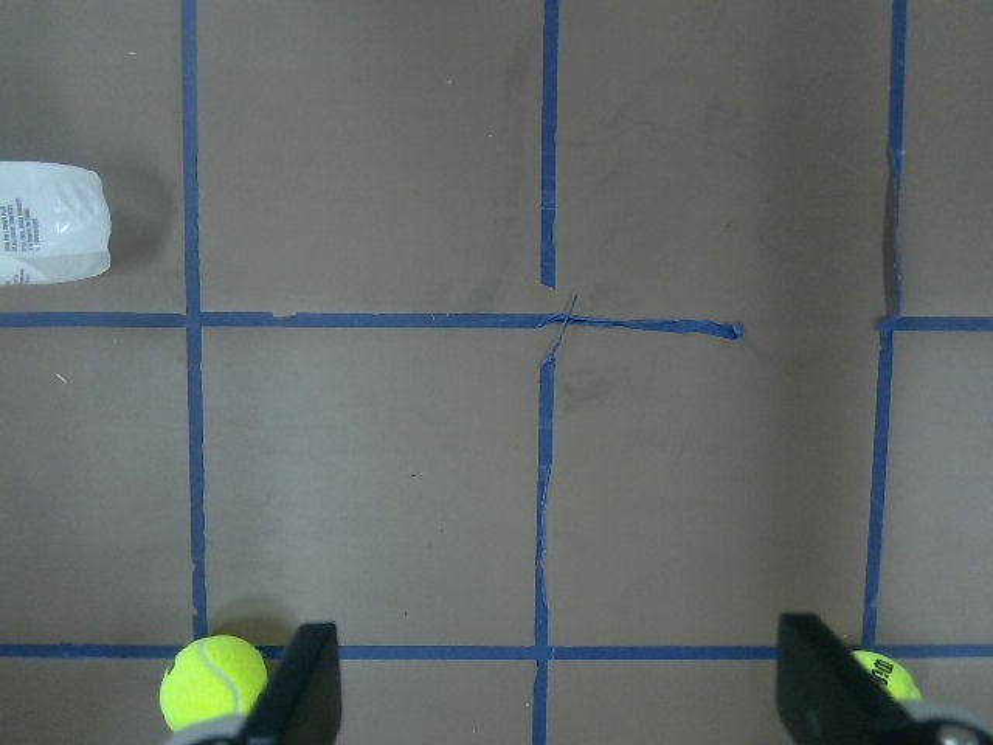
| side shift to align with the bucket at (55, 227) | 28cm to the left |
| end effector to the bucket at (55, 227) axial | 27cm |
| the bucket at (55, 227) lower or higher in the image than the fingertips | higher |
